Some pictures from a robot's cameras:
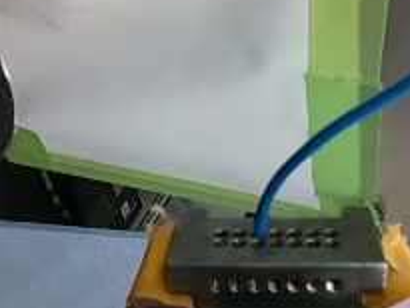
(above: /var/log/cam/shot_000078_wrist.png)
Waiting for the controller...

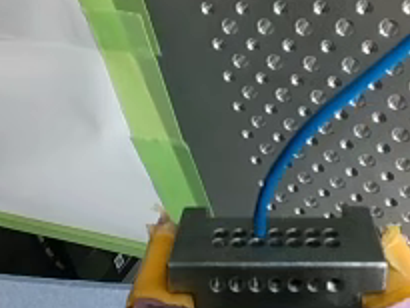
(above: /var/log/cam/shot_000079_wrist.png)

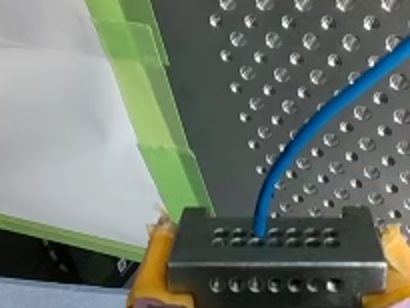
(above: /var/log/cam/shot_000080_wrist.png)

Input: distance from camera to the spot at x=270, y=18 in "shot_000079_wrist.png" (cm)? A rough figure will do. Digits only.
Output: 28
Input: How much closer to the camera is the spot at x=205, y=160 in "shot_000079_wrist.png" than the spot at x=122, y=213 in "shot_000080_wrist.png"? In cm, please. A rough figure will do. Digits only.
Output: 10
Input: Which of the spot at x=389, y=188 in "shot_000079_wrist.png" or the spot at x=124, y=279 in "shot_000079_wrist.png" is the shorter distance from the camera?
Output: spot at x=389, y=188 in "shot_000079_wrist.png"
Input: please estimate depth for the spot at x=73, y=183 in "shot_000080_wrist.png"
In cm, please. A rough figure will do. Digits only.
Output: 49
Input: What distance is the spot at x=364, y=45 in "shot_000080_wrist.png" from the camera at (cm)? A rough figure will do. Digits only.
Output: 27
